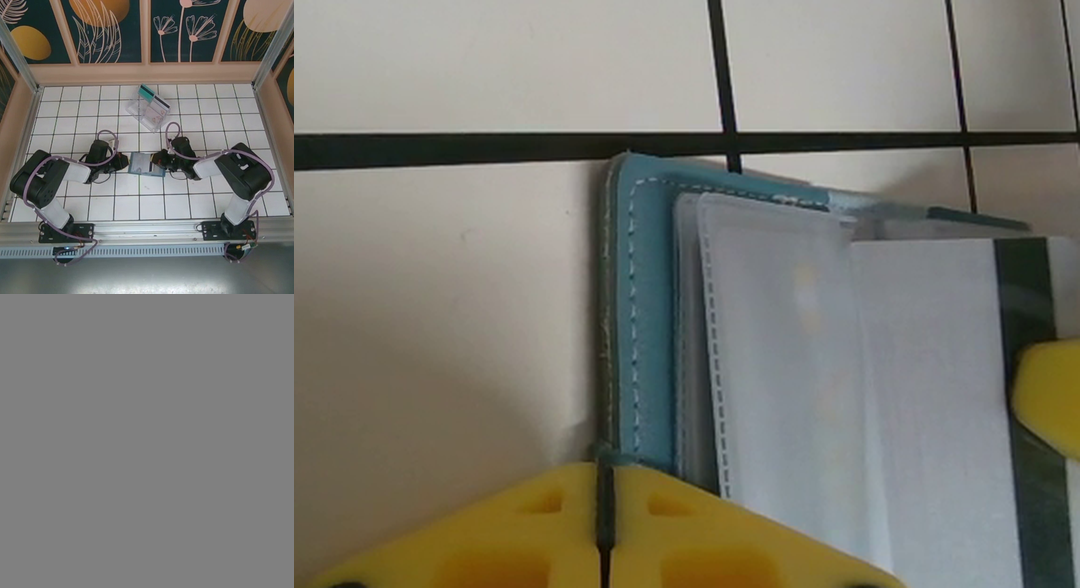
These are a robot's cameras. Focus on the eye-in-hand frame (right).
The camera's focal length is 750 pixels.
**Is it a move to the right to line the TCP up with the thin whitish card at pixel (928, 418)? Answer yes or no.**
Yes

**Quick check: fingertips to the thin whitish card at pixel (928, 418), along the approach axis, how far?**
~39 mm

